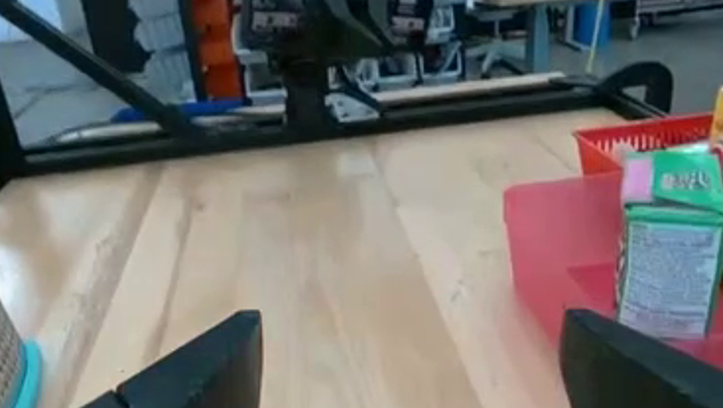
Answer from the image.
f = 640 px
How far does the camera sit from pixel x=190, y=28?
about 105.6 inches
Of pixel x=700, y=330 and pixel x=369, y=158, which one is farther from the camera?
pixel x=369, y=158
Need the farther of pixel x=712, y=79 and pixel x=132, y=231 from the camera.
pixel x=712, y=79
Between pixel x=700, y=330 and pixel x=369, y=158, how far is it?
about 18.0 inches
